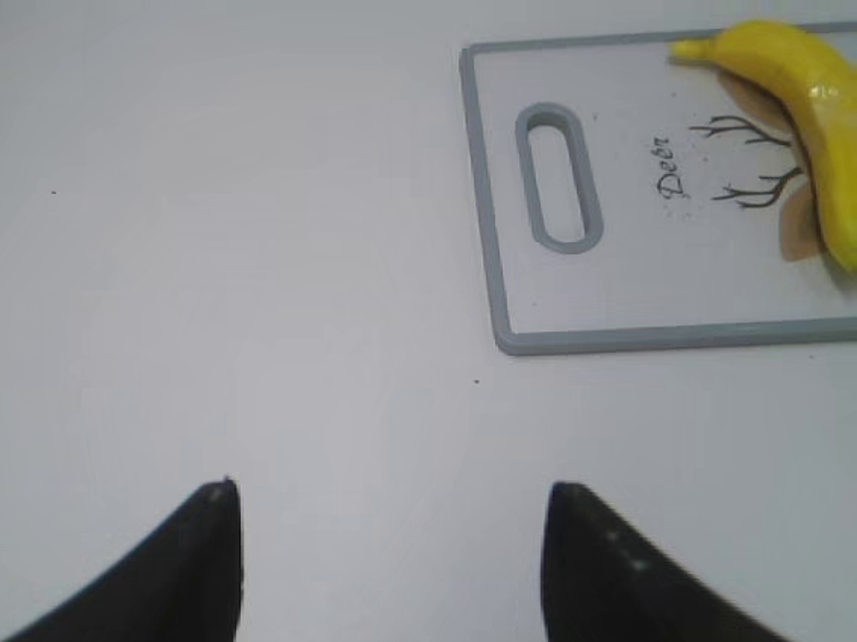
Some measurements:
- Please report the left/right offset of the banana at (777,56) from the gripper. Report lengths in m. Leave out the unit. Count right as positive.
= 0.228
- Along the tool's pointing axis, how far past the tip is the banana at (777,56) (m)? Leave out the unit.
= 0.366
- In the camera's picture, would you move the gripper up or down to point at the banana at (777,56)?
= up
